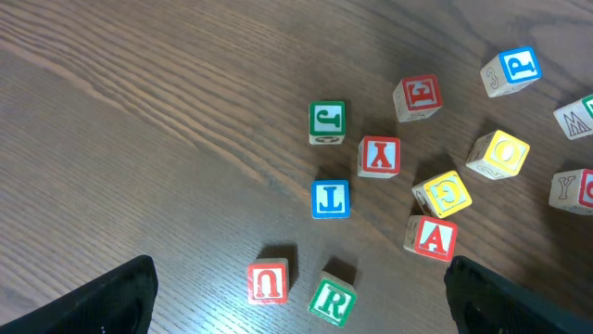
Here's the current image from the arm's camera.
### Tell me the distance between the camera and the spot at pixel (227, 274). Roughly is fine. Tell me briefly.
It's about 27 centimeters away.

### depth of the spot at pixel (134, 274)
Roughly is fine. Tell me briefly.
It's roughly 9 centimeters from the lens.

### Less than 10 centimeters from the camera: is that where the spot at pixel (333, 283) is?
No.

### What's the camera depth reading for the spot at pixel (126, 78)? Roughly is fine. Tell me briefly.
Approximately 30 centimeters.

### What depth does the camera see the spot at pixel (546, 62) at? Roughly is fine. Tell me briefly.
Its depth is about 28 centimeters.

